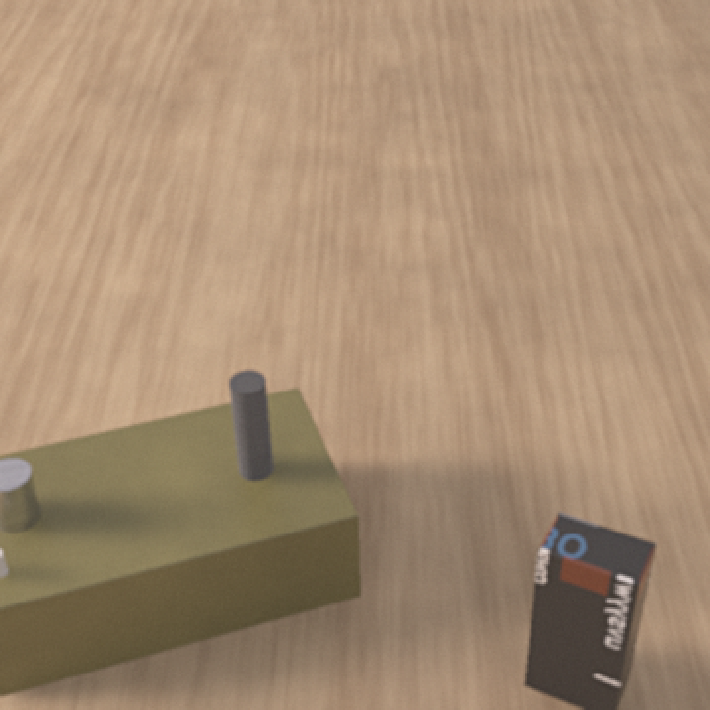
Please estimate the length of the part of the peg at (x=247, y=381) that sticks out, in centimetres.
4.2 cm
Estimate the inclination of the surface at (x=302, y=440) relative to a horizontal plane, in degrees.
0°
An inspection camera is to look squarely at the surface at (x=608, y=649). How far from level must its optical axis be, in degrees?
0°
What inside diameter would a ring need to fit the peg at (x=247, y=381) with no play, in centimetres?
1.3 cm
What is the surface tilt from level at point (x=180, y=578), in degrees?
90°
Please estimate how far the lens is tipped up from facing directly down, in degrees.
52°
